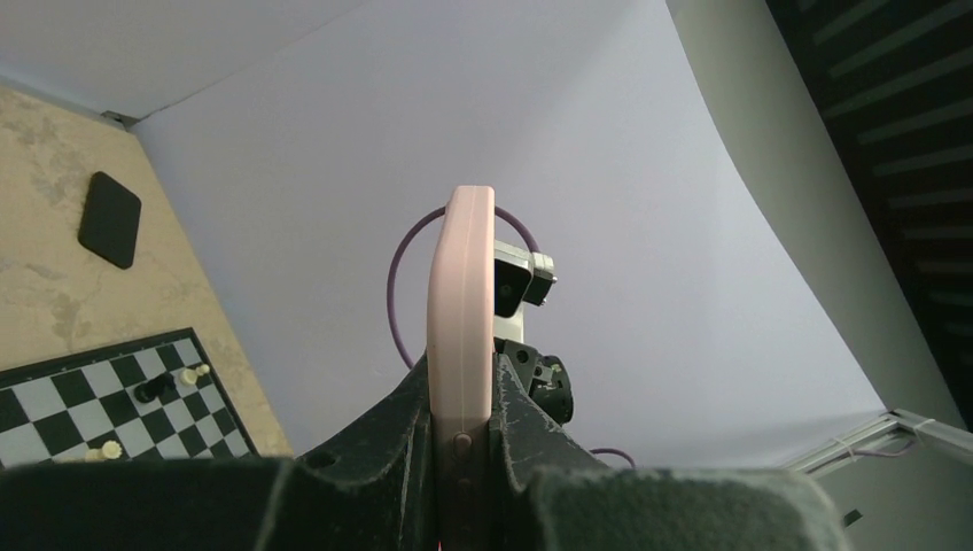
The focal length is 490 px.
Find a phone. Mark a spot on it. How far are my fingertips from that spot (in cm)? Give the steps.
Where the fingertips would meet: pixel (467, 361), depth ≈ 14.8 cm
Phone: pixel (113, 206), depth ≈ 68.0 cm
Ahead = object depth - fingertip depth = 68.0 - 14.8 = 53.2 cm
Right of the fingertips ≈ -52.4 cm
Down from the fingertips ≈ -12.7 cm
Distance = √(ahead² + right² + down²) = √(53.2² + (-52.4)² + (-12.7)²) = 75.7 cm
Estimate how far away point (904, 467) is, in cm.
156.3
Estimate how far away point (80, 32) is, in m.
0.638
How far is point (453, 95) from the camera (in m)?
0.857
